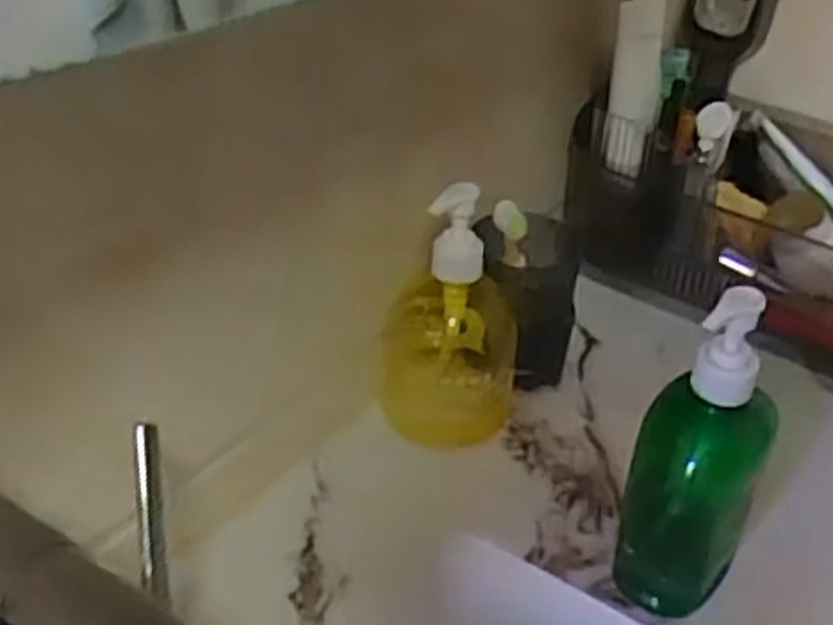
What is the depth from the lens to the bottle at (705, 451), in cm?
52.4
